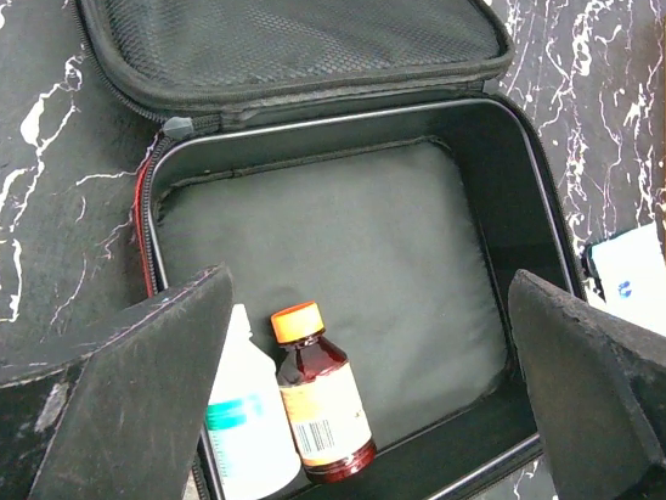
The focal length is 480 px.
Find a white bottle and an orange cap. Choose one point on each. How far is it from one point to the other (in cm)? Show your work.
White bottle: pixel (249, 428), depth ≈ 25.0 cm
Orange cap: pixel (298, 321), depth ≈ 27.8 cm
Gap in the image plane ≈ 5.5 cm
Depth gap = 27.8 - 25.0 = 2.8 cm
Straight-line distance = √(gap in the image plane² + depth gap²) = √(5.5² + 2.8²) = 6.2 cm
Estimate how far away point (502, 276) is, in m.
0.375
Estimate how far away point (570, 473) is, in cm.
10.1
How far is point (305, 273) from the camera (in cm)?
32.2
